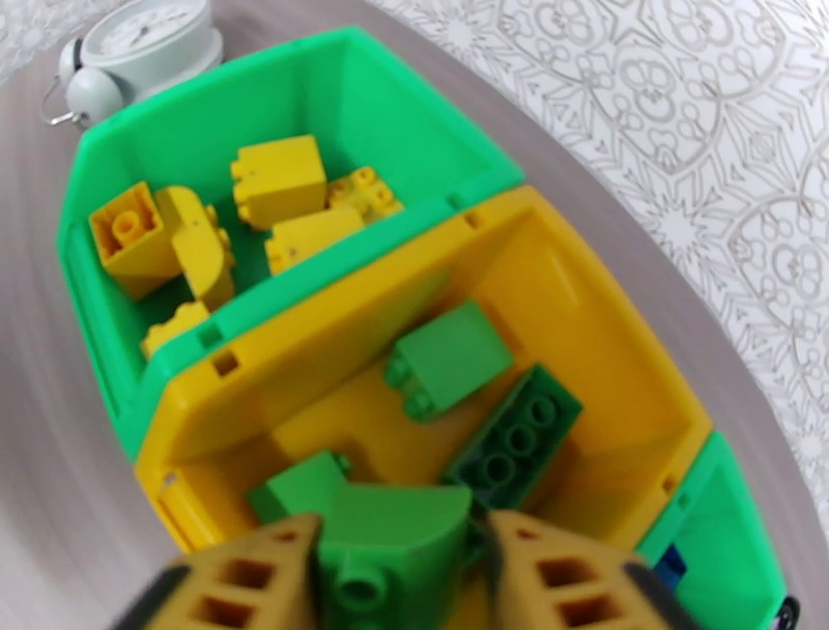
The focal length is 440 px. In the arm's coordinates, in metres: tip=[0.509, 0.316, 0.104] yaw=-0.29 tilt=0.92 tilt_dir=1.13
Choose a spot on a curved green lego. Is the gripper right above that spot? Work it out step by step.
Curved green lego: pixel (394, 508)
Spot straight below the gripper: (421, 534)
Error right in the image ≈ -0.006 m
Error up in the image ≈ 0.006 m
Image right, in the arm's axes = (cos(yaw), sin(yaw)) = (cos(-0.29), sin(-0.29)) = (0.958, -0.286)
Image up, in the arm's axes = (-sin(yaw), cos(yaw)) = (0.286, 0.958)
Move = error right × image right + error up × image up = -0.006 × (0.958, -0.286) + 0.006 × (0.286, 0.958) = (-0.004, 0.007) m
Target = tip + move = (0.509, 0.316) + (-0.004, 0.007) = (0.505, 0.323) m
Length of the move = √((-0.004)² + 0.007²) = 0.008 m
Lined up (within 0.02 m)? 0.008 < 0.02, so yes
